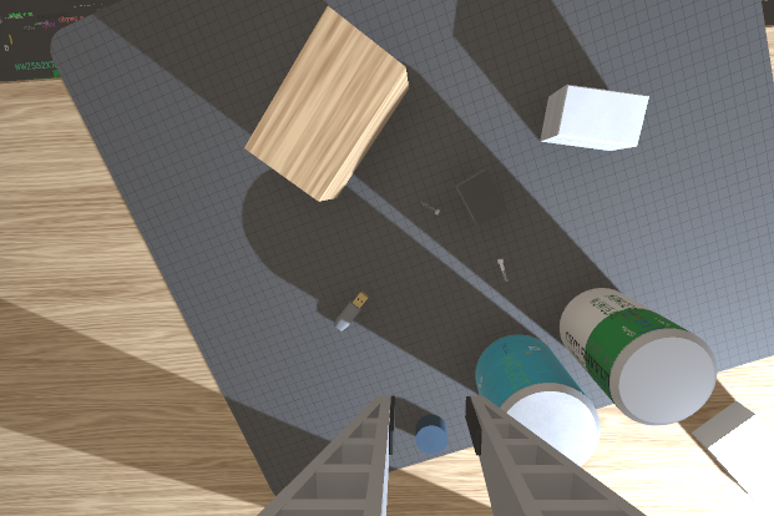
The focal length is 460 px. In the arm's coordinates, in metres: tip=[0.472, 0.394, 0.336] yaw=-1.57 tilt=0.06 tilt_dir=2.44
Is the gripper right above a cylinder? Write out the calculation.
Cylinder: pixel (431, 434)
Going straight down, the gripper lands at: (426, 274)
Gap right in the image ≈ 0.008 m
Gap up in the image ≈ -0.141 m
Image right, in the arm's axes = (cos(yaw), sin(yaw)) = (cos(-1.57), sin(-1.57)) = (0.001, -1.000)
Image up, in the arm's axes = (-sin(yaw), cos(yaw)) = (1.000, 0.001)
Move = gap right · image right + gap up · image up = 0.008 · (0.001, -1.000) + (-0.141) · (1.000, 0.001) = (-0.141, -0.008) m
New position = tip + move = (0.472, 0.394) + (-0.141, -0.008) = (0.331, 0.386) m
Length of the move = √((-0.141)² + (-0.008)²) = 0.141 m
Lined up (within 0.02 m)? 0.141 ≥ 0.02, so no
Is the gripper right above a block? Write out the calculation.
Block: pixel (329, 109)
Going straight down, the gripper lands at: (426, 274)
Gap right in the image ≈ -0.065 m
Gap up in the image ≈ 0.122 m
Image right, in the arm's axes = (cos(yaw), sin(yaw)) = (cos(-1.57), sin(-1.57)) = (0.001, -1.000)
Image up, in the arm's axes = (-sin(yaw), cos(yaw)) = (1.000, 0.001)
Move = gap right · image right + gap up · image up = -0.065 · (0.001, -1.000) + 0.122 · (1.000, 0.001) = (0.122, 0.065) m
New position = tip + move = (0.472, 0.394) + (0.122, 0.065) = (0.594, 0.459) m
Length of the move = √(0.122² + 0.065²) = 0.138 m
Lined up (within 0.02 m)? 0.138 ≥ 0.02, so no
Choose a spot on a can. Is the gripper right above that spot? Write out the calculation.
Can: pixel (539, 394)
Going straight down, the gripper lands at: (426, 274)
Gap right in the image ≈ 0.075 m
Gap up in the image ≈ -0.058 m
Image right, in the arm's axes = (cos(yaw), sin(yaw)) = (cos(-1.57), sin(-1.57)) = (0.001, -1.000)
Image up, in the arm's axes = (-sin(yaw), cos(yaw)) = (1.000, 0.001)
Move = gap right · image right + gap up · image up = 0.075 · (0.001, -1.000) + (-0.058) · (1.000, 0.001) = (-0.058, -0.075) m
New position = tip + move = (0.472, 0.394) + (-0.058, -0.075) = (0.414, 0.319) m
Length of the move = √((-0.058)² + (-0.075)²) = 0.095 m
Lined up (within 0.02 m)? 0.095 ≥ 0.02, so no
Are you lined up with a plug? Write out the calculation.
Plug: pixel (350, 312)
Going straight down, the gripper lands at: (426, 274)
Gap right in the image ≈ -0.064 m
Gap up in the image ≈ -0.031 m
Image right, in the arm's axes = (cos(yaw), sin(yaw)) = (cos(-1.57), sin(-1.57)) = (0.001, -1.000)
Image up, in the arm's axes = (-sin(yaw), cos(yaw)) = (1.000, 0.001)
Move = gap right · image right + gap up · image up = -0.064 · (0.001, -1.000) + (-0.031) · (1.000, 0.001) = (-0.031, 0.064) m
New position = tip + move = (0.472, 0.394) + (-0.031, 0.064) = (0.441, 0.458) m
Length of the move = √((-0.031)² + 0.064²) = 0.071 m
Lined up (within 0.02 m)? 0.071 ≥ 0.02, so no
